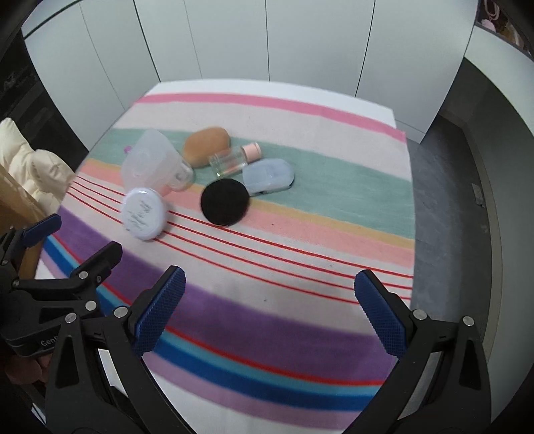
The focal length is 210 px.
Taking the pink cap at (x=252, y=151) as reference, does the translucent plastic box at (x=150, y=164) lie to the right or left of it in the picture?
left
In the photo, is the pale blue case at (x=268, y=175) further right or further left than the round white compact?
right
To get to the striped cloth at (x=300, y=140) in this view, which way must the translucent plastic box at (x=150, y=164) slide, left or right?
right
